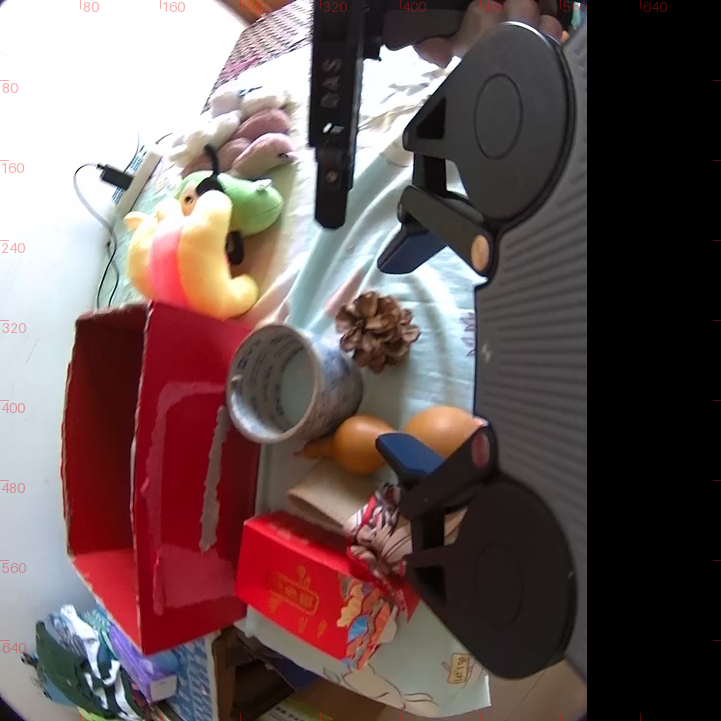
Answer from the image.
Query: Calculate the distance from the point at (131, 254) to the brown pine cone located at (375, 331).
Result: 25.8 centimeters.
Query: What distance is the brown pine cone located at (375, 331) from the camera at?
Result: 20.3 centimeters.
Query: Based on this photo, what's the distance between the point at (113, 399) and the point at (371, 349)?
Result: 30.6 centimeters.
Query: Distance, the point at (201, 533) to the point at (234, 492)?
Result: 4.6 centimeters.
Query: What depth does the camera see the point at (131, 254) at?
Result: 30.5 centimeters.
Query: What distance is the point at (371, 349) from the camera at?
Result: 20.3 centimeters.
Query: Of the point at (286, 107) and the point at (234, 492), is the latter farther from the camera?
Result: No.
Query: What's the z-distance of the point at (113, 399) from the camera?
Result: 34.8 centimeters.
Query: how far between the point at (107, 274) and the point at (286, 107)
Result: 50.6 centimeters.
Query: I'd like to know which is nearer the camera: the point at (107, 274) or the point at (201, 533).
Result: The point at (201, 533).
